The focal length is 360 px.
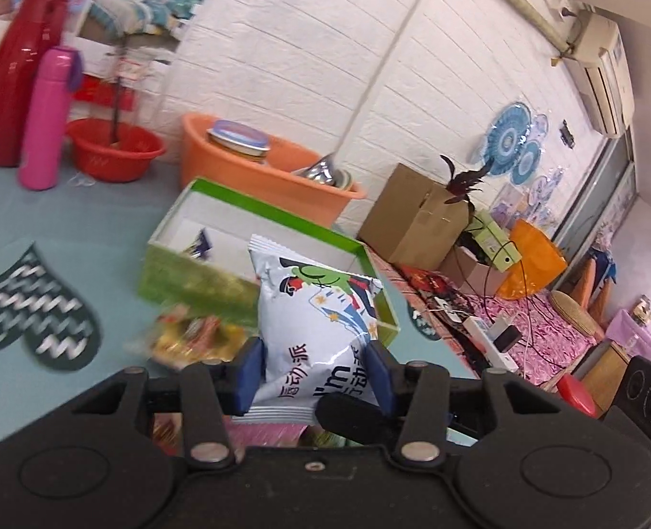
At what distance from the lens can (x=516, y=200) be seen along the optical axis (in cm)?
142.1

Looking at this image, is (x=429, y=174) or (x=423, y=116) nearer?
(x=423, y=116)

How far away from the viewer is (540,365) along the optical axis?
3.058ft

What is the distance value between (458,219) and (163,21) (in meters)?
0.89

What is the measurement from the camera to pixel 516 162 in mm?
1250

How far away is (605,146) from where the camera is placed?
5.438 ft

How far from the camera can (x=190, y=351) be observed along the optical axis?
0.822 ft

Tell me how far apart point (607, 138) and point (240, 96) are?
2221mm

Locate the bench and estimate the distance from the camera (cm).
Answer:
(19, 203), 32.4 cm

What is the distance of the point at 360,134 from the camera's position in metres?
0.84

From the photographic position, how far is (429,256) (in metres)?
1.03

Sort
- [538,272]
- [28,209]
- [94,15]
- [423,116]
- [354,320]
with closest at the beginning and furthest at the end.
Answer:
[354,320]
[28,209]
[94,15]
[423,116]
[538,272]

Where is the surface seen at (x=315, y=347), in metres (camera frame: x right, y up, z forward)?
(-0.004, -0.031, 0.133)

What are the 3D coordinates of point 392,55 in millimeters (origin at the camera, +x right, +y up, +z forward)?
(162, 494, 729)

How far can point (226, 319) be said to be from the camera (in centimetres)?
34.6

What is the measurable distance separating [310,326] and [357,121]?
770 millimetres

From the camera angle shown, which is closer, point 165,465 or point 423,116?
point 165,465

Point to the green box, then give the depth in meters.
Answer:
(192, 271), 0.312 meters

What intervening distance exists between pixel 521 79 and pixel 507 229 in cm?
73.2
